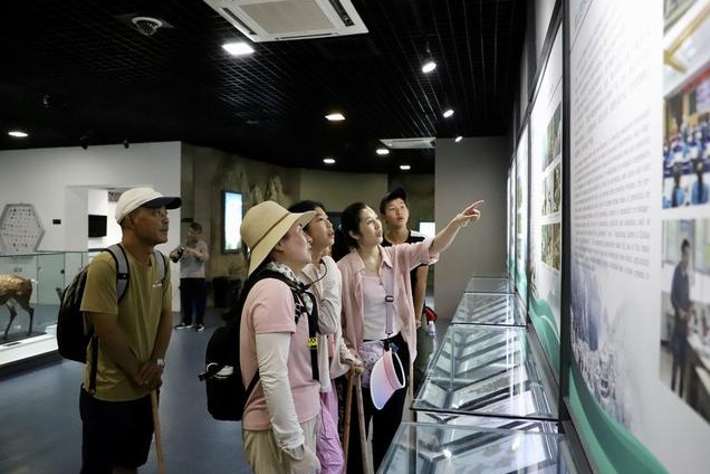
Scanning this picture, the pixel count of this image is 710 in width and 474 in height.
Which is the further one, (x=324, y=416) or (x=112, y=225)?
(x=112, y=225)

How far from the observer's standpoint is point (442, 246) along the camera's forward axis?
115 inches

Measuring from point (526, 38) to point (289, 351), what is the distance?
2.64 m

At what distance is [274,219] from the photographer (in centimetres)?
196

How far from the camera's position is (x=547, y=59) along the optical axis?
2007mm

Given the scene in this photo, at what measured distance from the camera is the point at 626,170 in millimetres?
868

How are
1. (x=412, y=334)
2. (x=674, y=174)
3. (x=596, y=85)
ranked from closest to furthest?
(x=674, y=174) → (x=596, y=85) → (x=412, y=334)

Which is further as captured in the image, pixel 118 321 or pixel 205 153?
pixel 205 153

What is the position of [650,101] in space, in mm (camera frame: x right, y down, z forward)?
(415, -191, 750)

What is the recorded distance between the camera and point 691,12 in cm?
59

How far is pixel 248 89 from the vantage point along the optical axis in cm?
568

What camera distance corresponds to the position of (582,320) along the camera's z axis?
130 cm

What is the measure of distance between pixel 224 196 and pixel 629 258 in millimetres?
9720

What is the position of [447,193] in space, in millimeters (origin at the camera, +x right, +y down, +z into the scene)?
(1480, -690, 8579)

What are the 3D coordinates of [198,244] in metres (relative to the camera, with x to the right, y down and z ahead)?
(-2.31, 0.11, 7.85)

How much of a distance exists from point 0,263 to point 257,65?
3304 mm

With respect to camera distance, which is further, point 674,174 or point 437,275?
point 437,275

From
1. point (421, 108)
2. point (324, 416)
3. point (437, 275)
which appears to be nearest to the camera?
point (324, 416)

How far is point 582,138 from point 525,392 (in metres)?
0.99

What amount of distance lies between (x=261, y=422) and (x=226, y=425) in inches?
100

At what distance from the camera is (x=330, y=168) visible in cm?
1340

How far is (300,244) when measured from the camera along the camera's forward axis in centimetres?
198

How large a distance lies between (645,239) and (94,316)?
2.06 metres
